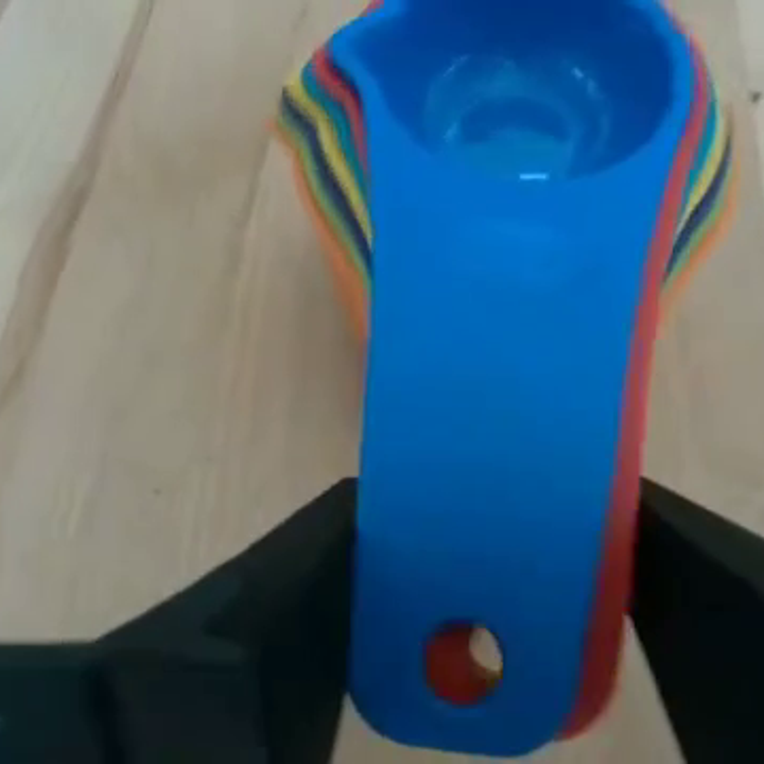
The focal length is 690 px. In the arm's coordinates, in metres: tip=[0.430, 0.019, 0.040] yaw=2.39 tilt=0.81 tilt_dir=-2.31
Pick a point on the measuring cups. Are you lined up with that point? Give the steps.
Measuring cups: pixel (508, 319)
Spot straight below the gripper: (487, 503)
Gap right in the image ≈ 0.000 m
Gap up in the image ≈ 0.014 m
Image right, in the arm's axes = (cos(yaw), sin(yaw)) = (cos(2.39), sin(2.39)) = (-0.731, 0.683)
Image up, in the arm's axes = (-sin(yaw), cos(yaw)) = (-0.683, -0.731)
Move = gap right × image right + gap up × image up = 0.000 × (-0.731, 0.683) + 0.014 × (-0.683, -0.731) = (-0.010, -0.010) m
New position = tip + move = (0.430, 0.019) + (-0.010, -0.010) = (0.420, 0.009) m
Length of the move = √((-0.010)² + (-0.010)²) = 0.014 m
Lined up (within 0.02 m)? 0.014 < 0.02, so yes
